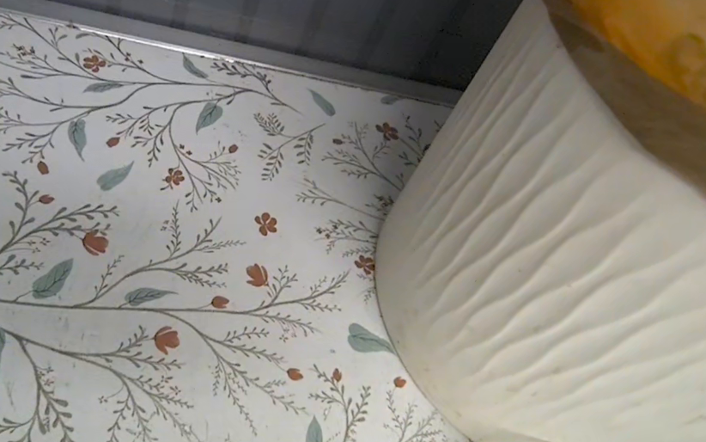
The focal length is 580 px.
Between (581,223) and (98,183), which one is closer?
(581,223)

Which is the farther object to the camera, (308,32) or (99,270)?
(308,32)

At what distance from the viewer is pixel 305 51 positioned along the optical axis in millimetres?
536

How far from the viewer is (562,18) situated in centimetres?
25.4

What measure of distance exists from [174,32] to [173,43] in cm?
2.7

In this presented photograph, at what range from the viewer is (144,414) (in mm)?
298

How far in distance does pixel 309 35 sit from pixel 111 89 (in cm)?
19.2

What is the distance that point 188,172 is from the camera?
393 mm

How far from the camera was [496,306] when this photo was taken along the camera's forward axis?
1.000 feet

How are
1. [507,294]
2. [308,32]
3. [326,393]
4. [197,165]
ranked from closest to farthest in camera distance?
[507,294], [326,393], [197,165], [308,32]

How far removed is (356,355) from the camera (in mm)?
374

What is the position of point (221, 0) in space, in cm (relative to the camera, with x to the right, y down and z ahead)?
(-11.3, -17.2, 48.0)

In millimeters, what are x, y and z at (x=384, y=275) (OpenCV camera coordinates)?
(17, 34, 394)

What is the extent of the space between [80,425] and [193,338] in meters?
0.080

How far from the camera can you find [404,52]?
55.2 centimetres

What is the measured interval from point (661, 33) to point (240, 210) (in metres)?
0.254

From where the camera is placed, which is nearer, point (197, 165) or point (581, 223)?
point (581, 223)

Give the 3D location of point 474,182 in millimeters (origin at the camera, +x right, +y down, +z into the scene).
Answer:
(55, -17, 305)

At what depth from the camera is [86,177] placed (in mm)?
357

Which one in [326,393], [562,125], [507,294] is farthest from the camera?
[326,393]

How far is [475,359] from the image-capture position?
32.9 cm

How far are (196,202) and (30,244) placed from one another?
111mm

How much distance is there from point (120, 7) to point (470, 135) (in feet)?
1.061
